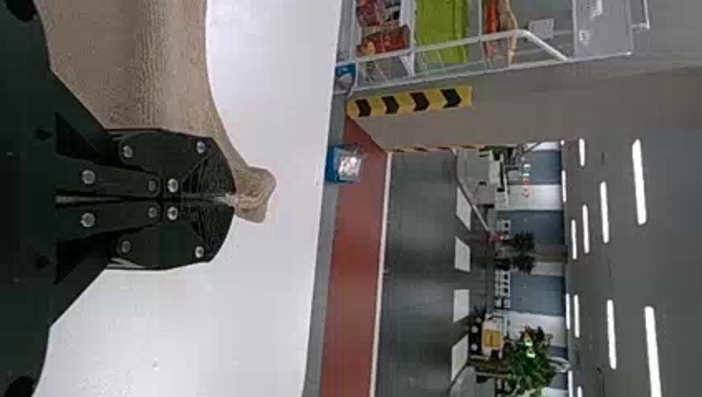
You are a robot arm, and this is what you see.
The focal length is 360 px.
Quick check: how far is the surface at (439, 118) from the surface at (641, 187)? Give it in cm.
463
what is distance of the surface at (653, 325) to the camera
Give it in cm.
475
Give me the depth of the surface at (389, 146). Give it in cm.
293
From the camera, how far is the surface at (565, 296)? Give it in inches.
456
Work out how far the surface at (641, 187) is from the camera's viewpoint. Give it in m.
5.22
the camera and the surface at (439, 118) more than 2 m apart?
yep
